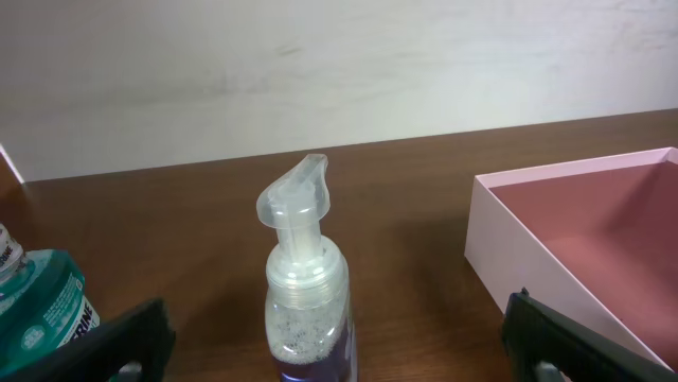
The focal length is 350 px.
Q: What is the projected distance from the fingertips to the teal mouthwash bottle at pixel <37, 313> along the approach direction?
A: 5.7 cm or so.
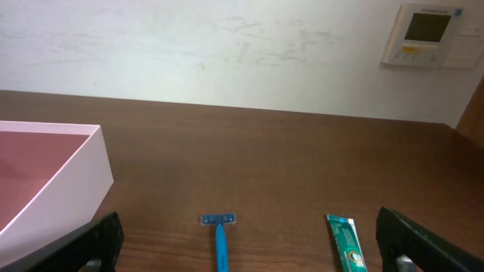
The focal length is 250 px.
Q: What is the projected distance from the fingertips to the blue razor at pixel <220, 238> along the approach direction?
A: 12.6 cm or so.
